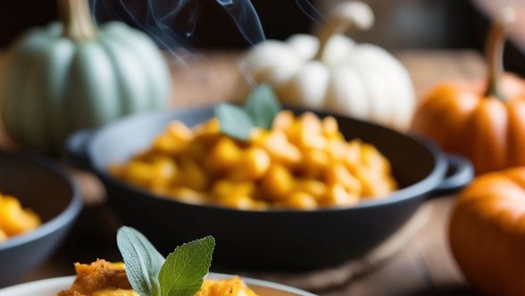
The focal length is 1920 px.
In the real world, the longest dimension of the black cast iron skillet at (270,224) is about 0.228 m.
